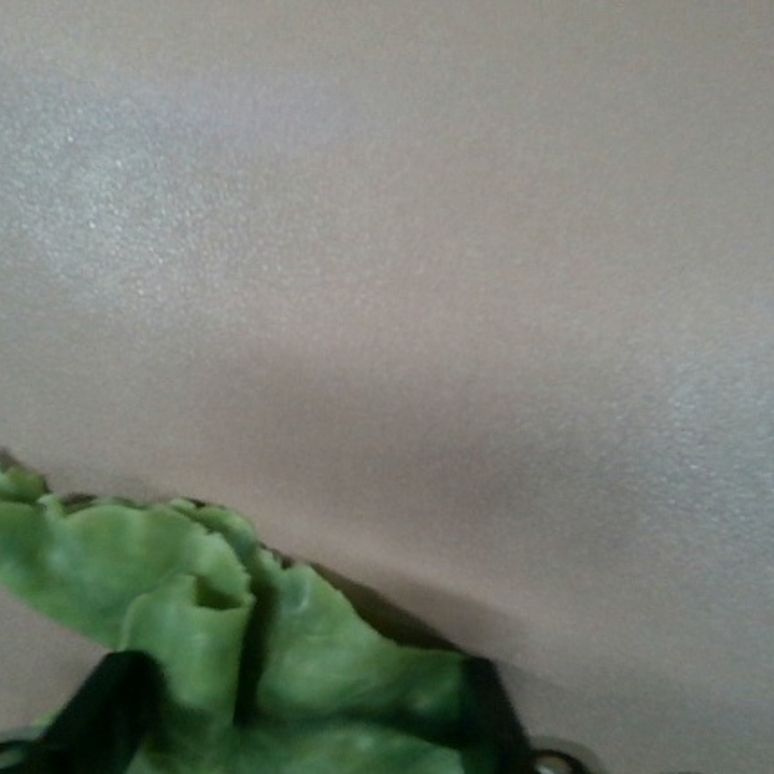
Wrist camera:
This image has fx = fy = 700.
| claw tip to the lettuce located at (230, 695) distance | 1 inch |
